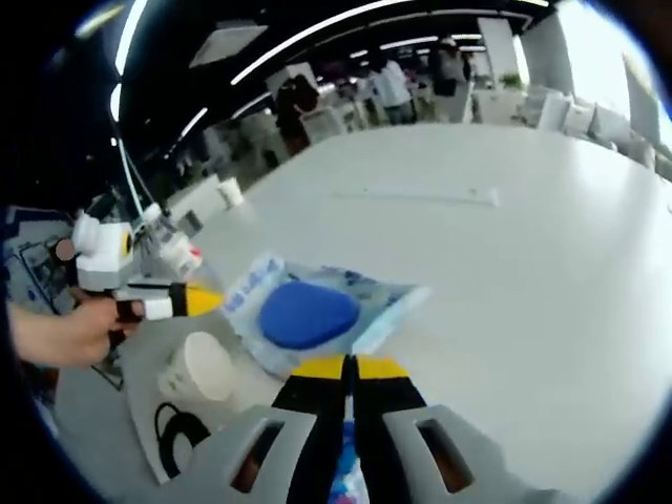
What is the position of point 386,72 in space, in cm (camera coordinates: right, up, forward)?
(44.7, 201.9, 180.1)

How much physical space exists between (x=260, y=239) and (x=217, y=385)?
0.934 ft

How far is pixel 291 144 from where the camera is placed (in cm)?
308.4

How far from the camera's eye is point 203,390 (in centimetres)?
14.6

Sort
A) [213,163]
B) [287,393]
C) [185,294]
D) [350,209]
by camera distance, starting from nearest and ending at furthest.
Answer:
[287,393] → [185,294] → [350,209] → [213,163]

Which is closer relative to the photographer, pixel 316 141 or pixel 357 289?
pixel 357 289

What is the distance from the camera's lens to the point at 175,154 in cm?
332.0

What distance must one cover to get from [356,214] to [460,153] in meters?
0.32

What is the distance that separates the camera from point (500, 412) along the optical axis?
0.10 m

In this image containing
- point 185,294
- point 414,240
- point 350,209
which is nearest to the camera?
point 185,294

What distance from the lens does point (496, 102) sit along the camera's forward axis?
5.614ft

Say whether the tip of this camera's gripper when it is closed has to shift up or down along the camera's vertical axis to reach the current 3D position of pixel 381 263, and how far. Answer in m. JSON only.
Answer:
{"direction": "up", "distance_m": 0.047}

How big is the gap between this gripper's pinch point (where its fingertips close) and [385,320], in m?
0.03

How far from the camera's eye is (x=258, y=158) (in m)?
4.26

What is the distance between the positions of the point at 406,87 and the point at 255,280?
2.76 m

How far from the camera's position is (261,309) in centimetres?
23.4

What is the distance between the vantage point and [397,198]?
1.160 ft

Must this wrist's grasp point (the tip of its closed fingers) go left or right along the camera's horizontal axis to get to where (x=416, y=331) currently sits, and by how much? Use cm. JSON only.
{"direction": "right", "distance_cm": 5.1}

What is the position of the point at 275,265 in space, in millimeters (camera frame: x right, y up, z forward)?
(-89, -11, 271)

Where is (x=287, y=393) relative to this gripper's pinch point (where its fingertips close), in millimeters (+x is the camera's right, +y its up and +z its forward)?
(-34, 3, -57)

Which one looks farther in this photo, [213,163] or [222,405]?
[213,163]

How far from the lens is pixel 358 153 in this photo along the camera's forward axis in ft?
2.02

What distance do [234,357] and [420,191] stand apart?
36.8cm

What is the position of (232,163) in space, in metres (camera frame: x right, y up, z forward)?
(-2.527, 2.066, 4.168)

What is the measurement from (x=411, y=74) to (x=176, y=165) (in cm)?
466.5

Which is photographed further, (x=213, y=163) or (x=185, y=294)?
(x=213, y=163)

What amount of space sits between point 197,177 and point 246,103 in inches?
76.60
